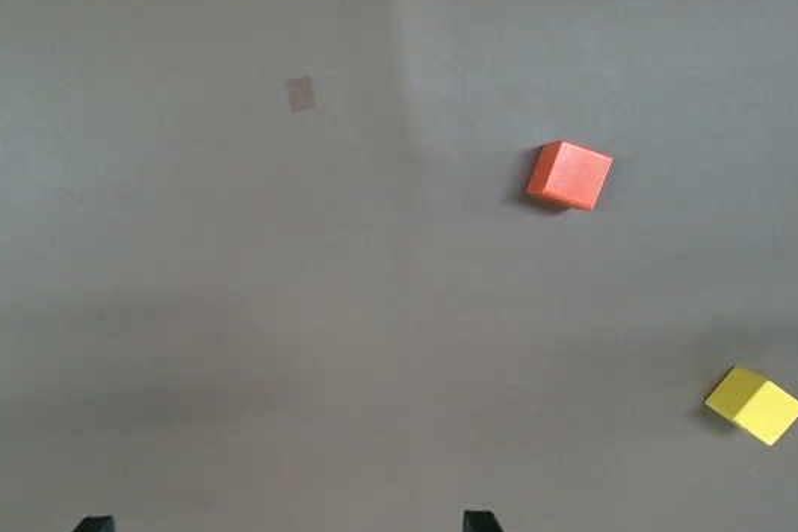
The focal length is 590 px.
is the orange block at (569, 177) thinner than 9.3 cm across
yep
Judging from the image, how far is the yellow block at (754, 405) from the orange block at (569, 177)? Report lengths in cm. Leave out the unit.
29.1
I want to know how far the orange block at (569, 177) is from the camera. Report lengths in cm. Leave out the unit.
51.8
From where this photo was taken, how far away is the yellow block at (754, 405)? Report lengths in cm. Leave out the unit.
55.9
